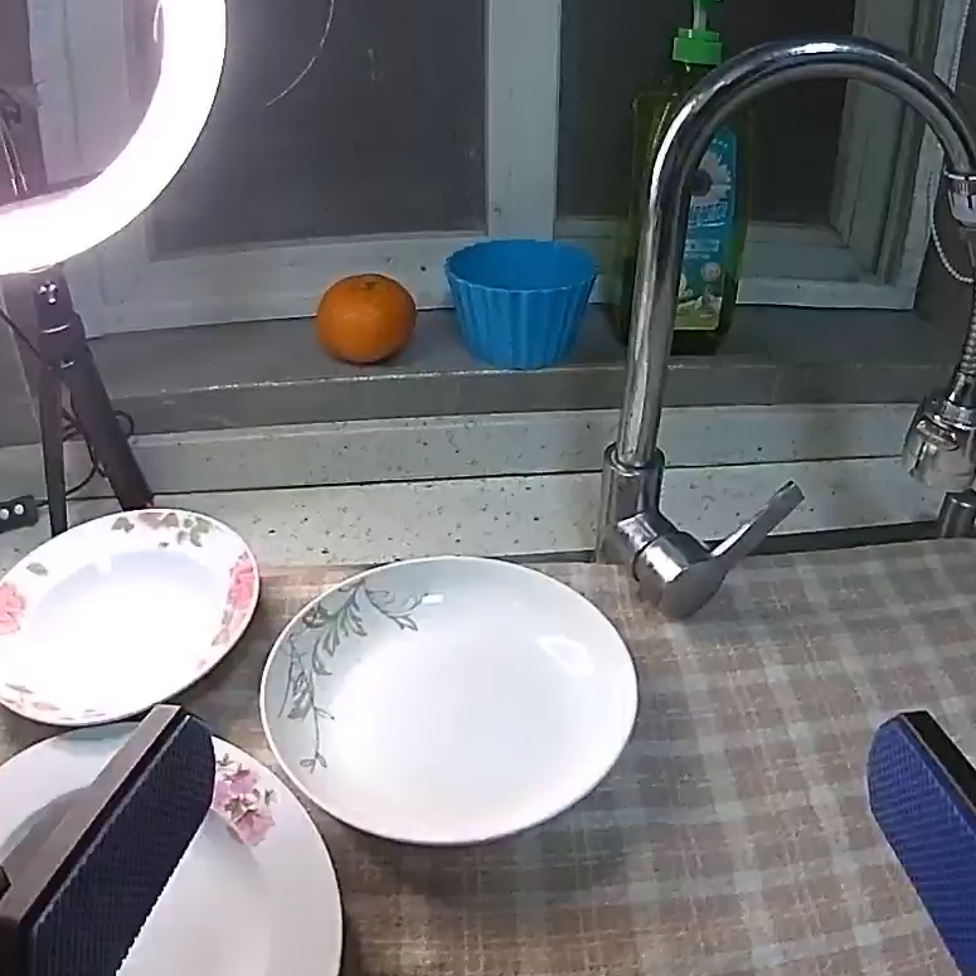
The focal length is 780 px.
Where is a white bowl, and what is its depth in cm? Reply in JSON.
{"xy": [440, 697], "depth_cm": 38.8}
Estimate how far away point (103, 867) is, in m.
0.071
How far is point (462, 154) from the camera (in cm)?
59.4
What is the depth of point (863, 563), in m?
0.485
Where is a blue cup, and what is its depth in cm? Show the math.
Location: (530, 321)
Edge pixels: (453, 304), (587, 304)
Size in pixels = 587 - 453 = 134 px
Actual size ≈ 9.5 cm
Depth = focal length · actual size / size in pixels = 780 · 9.5 / 134 = 55.3 cm
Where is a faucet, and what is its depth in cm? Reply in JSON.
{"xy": [676, 572], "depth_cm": 41.5}
